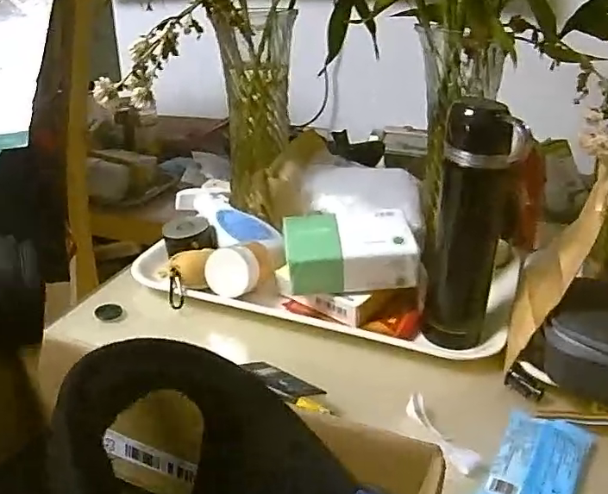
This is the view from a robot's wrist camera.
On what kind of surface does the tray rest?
The tray rests on a pale, smooth tabletop.
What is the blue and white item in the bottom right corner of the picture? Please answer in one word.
Packet
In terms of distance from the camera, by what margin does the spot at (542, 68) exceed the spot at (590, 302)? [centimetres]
53.5 centimetres
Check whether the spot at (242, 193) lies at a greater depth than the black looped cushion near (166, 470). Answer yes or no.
yes
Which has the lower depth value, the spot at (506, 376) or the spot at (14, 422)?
the spot at (14, 422)
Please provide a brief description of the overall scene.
The photograph shows a cluttered indoor area in which assorted household items, including boxes and bottles, have been gathered together. Plants stand in glass vases towards the back, and a black object with a large loop occupies the foreground.
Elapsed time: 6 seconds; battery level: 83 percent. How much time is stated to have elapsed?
The stated elapsed time is 6 seconds.
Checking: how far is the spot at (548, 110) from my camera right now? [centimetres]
110.7 centimetres
